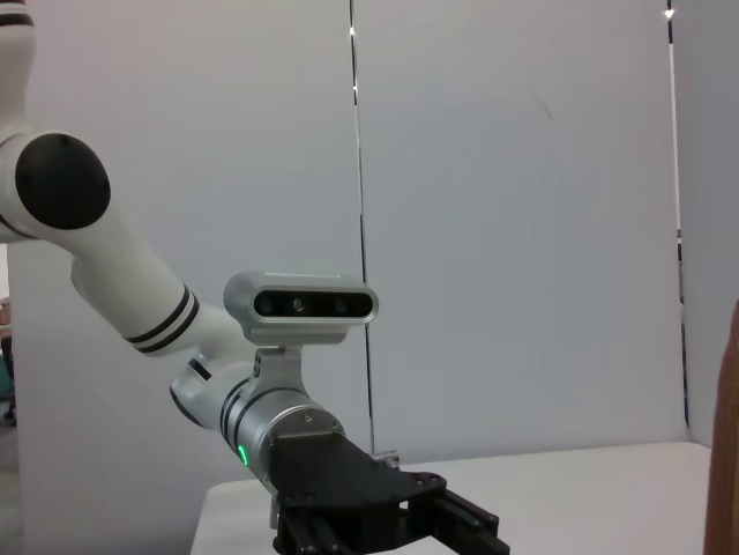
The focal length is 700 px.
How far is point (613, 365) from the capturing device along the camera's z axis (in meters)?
0.890

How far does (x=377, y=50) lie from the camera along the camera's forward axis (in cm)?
84.3

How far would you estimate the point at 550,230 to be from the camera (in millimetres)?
874

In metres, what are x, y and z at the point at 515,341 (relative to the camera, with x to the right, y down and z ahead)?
(0.173, 0.078, 0.873)

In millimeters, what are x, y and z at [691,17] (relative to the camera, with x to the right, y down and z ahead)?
(376, -313, 846)

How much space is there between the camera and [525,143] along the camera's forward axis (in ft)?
2.843

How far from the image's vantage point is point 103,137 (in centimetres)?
80.3

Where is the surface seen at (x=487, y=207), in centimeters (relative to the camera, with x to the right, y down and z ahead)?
(13.7, -8.8, 86.4)

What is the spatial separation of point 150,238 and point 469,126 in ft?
1.320

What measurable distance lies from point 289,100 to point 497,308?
35.7cm

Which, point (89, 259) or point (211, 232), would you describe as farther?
point (211, 232)

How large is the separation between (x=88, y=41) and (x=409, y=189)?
0.403 m

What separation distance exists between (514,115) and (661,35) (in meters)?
0.212

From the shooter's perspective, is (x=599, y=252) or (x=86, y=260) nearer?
(x=86, y=260)

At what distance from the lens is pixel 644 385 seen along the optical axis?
89.6 centimetres

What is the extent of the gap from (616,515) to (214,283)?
49.9cm

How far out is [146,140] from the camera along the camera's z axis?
2.656 feet

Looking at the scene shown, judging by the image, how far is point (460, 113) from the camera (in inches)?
33.68

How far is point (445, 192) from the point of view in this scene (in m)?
0.856

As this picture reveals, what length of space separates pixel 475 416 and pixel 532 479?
0.112m

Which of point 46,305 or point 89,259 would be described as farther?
point 46,305
